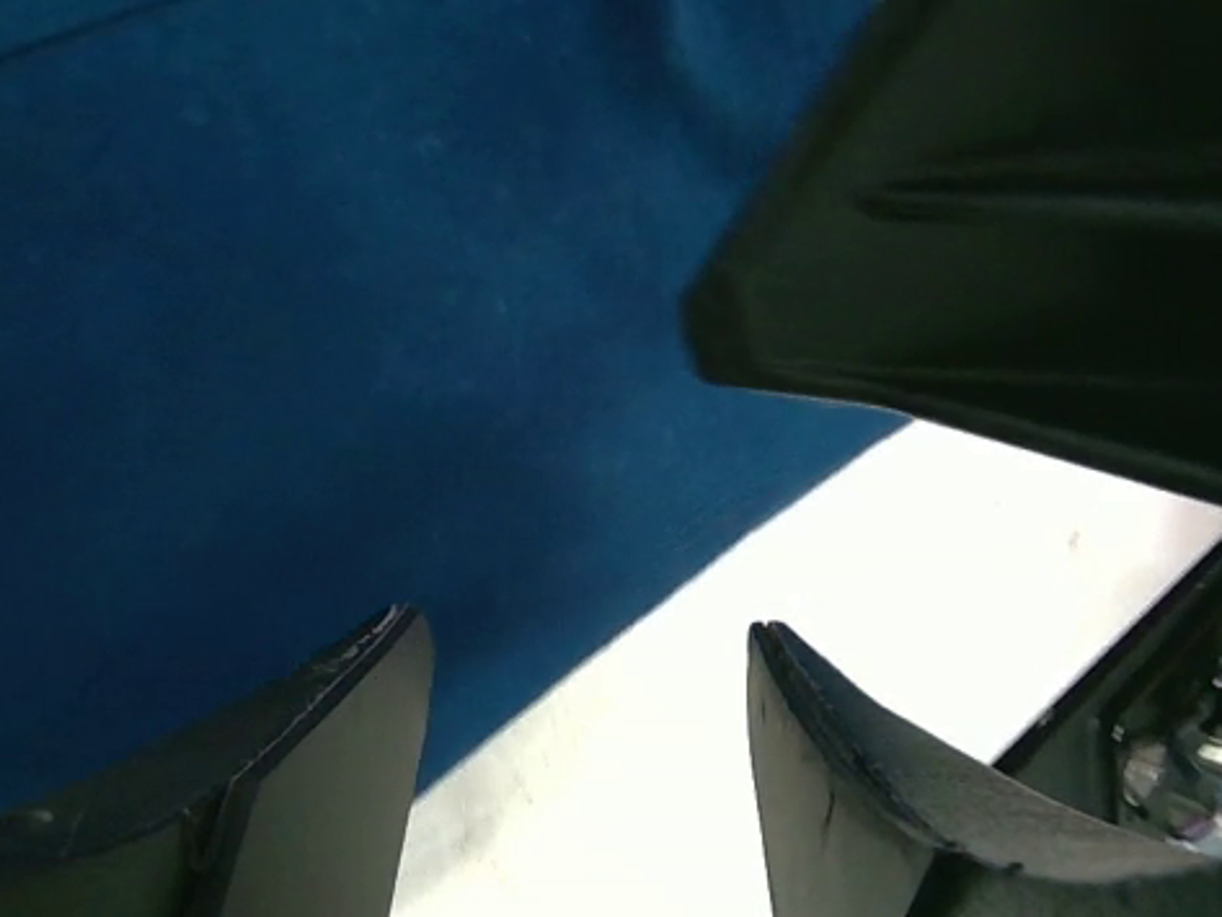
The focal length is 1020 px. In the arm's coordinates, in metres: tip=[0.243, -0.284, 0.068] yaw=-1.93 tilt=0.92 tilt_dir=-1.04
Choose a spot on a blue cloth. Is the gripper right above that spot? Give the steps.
Blue cloth: at (251, 238)
Spot straight below the gripper: (432, 575)
Error right in the picture ≈ -0.028 m
Error up in the picture ≈ 0.059 m
Picture right, in the arm's axes = (cos(yaw), sin(yaw)) = (cos(-1.93), sin(-1.93)) = (-0.352, -0.936)
Picture up, in the arm's axes = (-sin(yaw), cos(yaw)) = (0.936, -0.352)
Move = error right × picture right + error up × picture up = -0.028 × (-0.352, -0.936) + 0.059 × (0.936, -0.352) = (0.065, 0.005) m
Goal = tip + move = (0.243, -0.284) + (0.065, 0.005) = (0.308, -0.279) m
Distance to move = √(0.065² + 0.005²) = 0.065 m
Lined up (within 0.02 m)? 0.065 ≥ 0.02, so no
